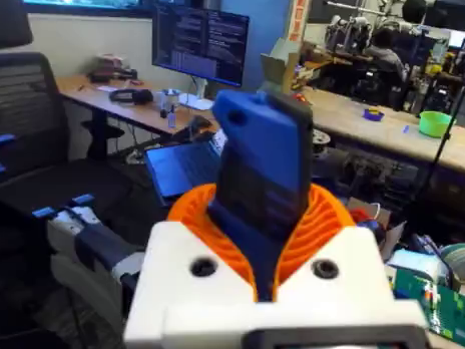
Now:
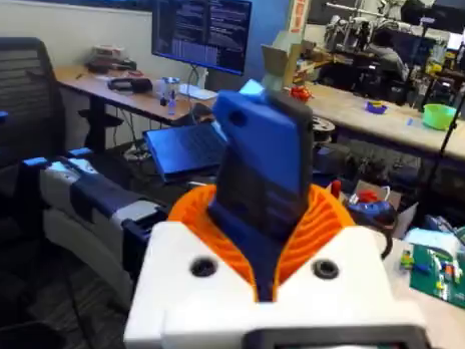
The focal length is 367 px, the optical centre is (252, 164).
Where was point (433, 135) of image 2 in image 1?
[428, 144]
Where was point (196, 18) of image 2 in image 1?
[196, 31]
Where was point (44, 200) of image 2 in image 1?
[51, 246]
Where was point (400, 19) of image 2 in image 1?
[401, 17]
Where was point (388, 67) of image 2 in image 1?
[387, 69]
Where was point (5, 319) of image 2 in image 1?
[13, 326]
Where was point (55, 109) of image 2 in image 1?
[58, 121]
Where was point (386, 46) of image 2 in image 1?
[386, 47]
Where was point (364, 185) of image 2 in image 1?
[355, 201]
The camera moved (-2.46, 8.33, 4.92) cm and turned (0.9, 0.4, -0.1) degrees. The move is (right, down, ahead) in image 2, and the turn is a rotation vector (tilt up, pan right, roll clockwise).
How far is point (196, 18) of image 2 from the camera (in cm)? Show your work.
Match in image 1: (196, 31)
Lens distortion: small
Corrected for the turn = (196, 31) rotated by (-0.9, -0.4, 0.1) degrees = (194, 37)
Parallax in y = 37 - 18 = 19 px
Pixels from centre = 37 - 164 = -127 px
Depth = (focal length × move down - pixels from centre × move ahead) / parallax = (367 × 8.33 - (-127) × 4.92) / 19 = (3057.11 - (-624.84)) / 19 = 3681.95 / 19 = 193.8 cm
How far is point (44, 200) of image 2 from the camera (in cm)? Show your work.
Match in image 1: (51, 246)
Lens distortion: small
Corrected for the turn = (51, 246) rotated by (-0.9, -0.4, 0.1) degrees = (47, 252)
Parallax in y = 252 - 200 = 52 px
Pixels from centre = 252 - 164 = 88 px
Depth = (focal length × move down - pixels from centre × move ahead) / parallax = (367 × 8.33 - 88 × 4.92) / 52 = (3057.11 - 432.96) / 52 = 2624.15 / 52 = 50.5 cm
